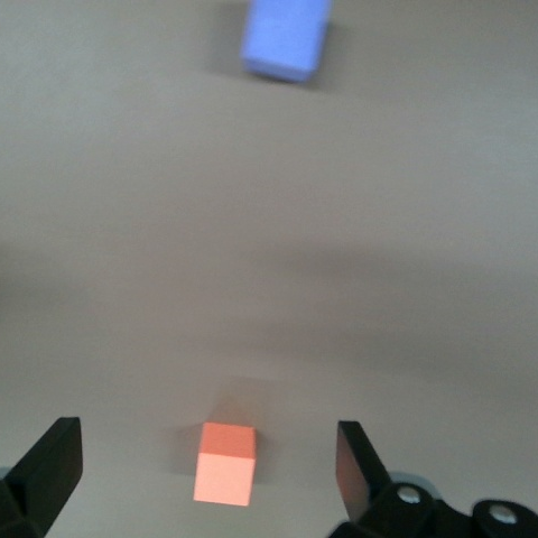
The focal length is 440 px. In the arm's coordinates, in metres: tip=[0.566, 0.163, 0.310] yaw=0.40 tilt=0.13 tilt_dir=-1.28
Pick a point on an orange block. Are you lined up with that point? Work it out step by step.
Orange block: at (228, 451)
Where the gripper would land: (232, 257)
Offset right in the picture ≈ -0.007 m
Offset up in the picture ≈ -0.210 m
Picture right, in the arm's axes = (cos(yaw), sin(yaw)) = (cos(0.40), sin(0.40)) = (0.921, 0.389)
Picture up, in the arm's axes = (-sin(yaw), cos(yaw)) = (-0.389, 0.921)
Move = offset right * picture right + offset up * picture up = -0.007 * (0.921, 0.389) + (-0.210) * (-0.389, 0.921) = (0.075, -0.196) m
Target = tip + move = (0.566, 0.163) + (0.075, -0.196) = (0.641, -0.033) m
Length of the move = sqrt(0.075^2 + (-0.196)^2) = 0.210 m
Lined up (within 0.02 m)? 0.210 >= 0.02, so no
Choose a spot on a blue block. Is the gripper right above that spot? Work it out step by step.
Blue block: at (285, 33)
Where the gripper would land: (232, 257)
Offset right in the picture ≈ 0.049 m
Offset up in the picture ≈ 0.203 m
Picture right, in the arm's axes = (cos(yaw), sin(yaw)) = (cos(0.40), sin(0.40)) = (0.921, 0.389)
Picture up, in the arm's axes = (-sin(yaw), cos(yaw)) = (-0.389, 0.921)
Move = offset right * picture right + offset up * picture up = 0.049 * (0.921, 0.389) + 0.203 * (-0.389, 0.921) = (-0.034, 0.206) m
Target = tip + move = (0.566, 0.163) + (-0.034, 0.206) = (0.532, 0.369) m
Length of the move = sqrt((-0.034)^2 + 0.206^2) = 0.209 m
Lined up (within 0.02 m)? 0.209 >= 0.02, so no
